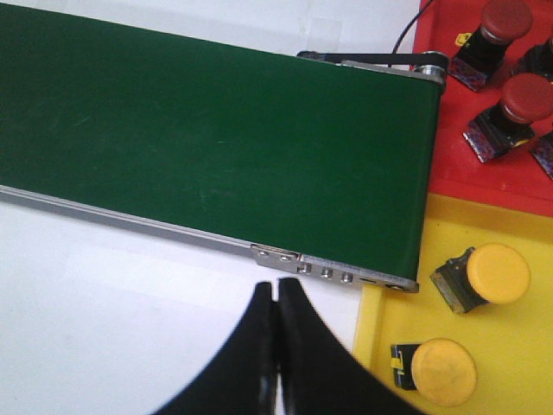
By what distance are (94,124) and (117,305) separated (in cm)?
14.5

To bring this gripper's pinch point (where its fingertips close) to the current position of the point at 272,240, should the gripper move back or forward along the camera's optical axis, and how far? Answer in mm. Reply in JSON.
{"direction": "forward", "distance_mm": 170}

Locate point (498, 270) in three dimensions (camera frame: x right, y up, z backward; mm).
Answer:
(141, -45, -269)

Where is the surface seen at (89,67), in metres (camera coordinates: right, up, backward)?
(-0.143, 0.101, -0.333)

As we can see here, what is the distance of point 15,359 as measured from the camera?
1.103ft

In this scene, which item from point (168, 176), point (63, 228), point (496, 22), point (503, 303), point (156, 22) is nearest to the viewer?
point (503, 303)

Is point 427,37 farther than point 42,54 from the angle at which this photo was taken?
Yes

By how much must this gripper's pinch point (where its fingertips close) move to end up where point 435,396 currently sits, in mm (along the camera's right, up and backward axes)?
(91, -84, -134)

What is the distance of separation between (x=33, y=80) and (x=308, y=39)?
244mm

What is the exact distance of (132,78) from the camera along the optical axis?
329mm

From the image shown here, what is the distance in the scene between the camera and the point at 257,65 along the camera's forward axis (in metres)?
0.33

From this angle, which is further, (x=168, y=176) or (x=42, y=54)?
(x=42, y=54)

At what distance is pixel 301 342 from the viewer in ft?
0.27

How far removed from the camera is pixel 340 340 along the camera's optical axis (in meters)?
0.33

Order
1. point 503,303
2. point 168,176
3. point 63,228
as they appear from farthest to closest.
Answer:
point 63,228
point 168,176
point 503,303

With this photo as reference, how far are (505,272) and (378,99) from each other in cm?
14.5

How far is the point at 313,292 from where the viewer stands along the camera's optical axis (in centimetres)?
34.5

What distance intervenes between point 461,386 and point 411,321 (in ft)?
0.28

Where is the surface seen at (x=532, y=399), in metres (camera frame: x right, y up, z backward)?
(0.189, -0.147, -0.312)

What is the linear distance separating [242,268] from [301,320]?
0.27 m

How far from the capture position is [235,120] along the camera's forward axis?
1.033 feet

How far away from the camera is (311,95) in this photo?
0.32 metres

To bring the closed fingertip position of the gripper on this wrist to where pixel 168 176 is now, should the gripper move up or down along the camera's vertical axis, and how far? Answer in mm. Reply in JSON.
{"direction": "up", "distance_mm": 47}

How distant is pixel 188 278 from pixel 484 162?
0.27m

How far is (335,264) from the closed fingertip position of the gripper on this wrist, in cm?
16.9

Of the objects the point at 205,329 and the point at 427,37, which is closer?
the point at 205,329

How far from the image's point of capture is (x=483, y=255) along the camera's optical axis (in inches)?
10.72
